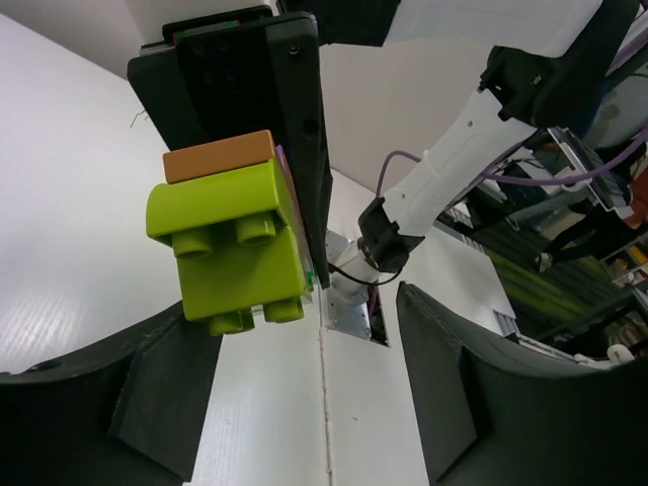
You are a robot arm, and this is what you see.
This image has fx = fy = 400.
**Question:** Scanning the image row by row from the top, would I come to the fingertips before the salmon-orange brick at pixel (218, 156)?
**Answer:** No.

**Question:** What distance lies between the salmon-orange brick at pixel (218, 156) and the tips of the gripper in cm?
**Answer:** The salmon-orange brick at pixel (218, 156) lies roughly 6.4 cm from the fingertips.

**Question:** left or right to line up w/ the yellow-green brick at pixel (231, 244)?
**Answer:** Measured against the claw, the yellow-green brick at pixel (231, 244) lies left.

